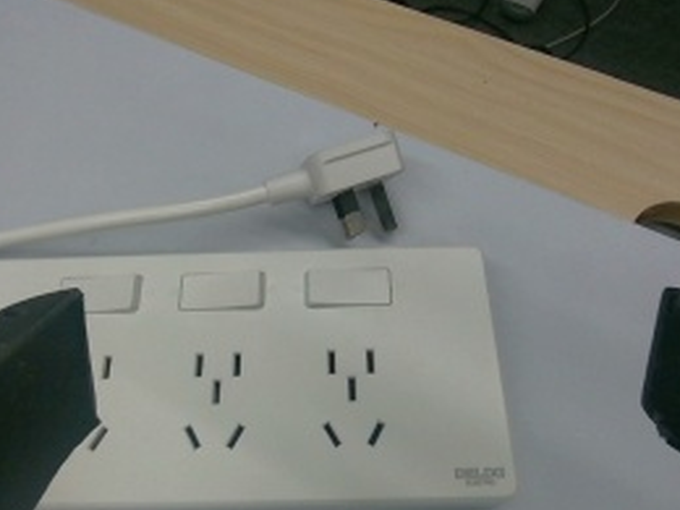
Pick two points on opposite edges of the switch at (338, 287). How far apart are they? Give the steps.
Actual size ≈ 2.9 cm
Edge pixels: (306, 289), (390, 285)
Size in pixels = sqrt((390 - 306)^2 + (289 - 285)^2) = 84 px
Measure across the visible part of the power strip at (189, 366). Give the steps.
Actual size ≈ 8.4 cm
Edge pixels: (189, 256), (191, 504)
Size in pixels = sqrt((191 - 189)^2 + (504 - 256)^2) = 248 px
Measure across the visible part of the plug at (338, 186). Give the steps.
Actual size ≈ 3.4 cm
Edge pixels: (325, 150), (356, 233)
Size in pixels = sqrt((356 - 325)^2 + (233 - 150)^2) = 89 px
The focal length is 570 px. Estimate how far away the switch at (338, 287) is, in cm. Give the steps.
Depth = focal length * actual size / size in pixels = 570 * 2.9 / 84 = 19.7 cm
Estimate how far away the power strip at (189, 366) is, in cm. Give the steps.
Depth = focal length * actual size / size in pixels = 570 * 8.4 / 248 = 19.3 cm
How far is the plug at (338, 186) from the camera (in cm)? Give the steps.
Depth = focal length * actual size / size in pixels = 570 * 3.4 / 89 = 21.8 cm
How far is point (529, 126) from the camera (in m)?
0.284
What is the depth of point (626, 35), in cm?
116.2
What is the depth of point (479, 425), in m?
0.176
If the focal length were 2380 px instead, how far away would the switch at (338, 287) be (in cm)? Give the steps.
Depth = focal length * actual size / size in pixels = 2380 * 2.9 / 84 = 82.2 cm
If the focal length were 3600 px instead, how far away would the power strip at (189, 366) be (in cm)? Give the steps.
Depth = focal length * actual size / size in pixels = 3600 * 8.4 / 248 = 121.9 cm
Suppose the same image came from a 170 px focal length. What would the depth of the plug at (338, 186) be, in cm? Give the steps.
Depth = focal length * actual size / size in pixels = 170 * 3.4 / 89 = 6.5 cm
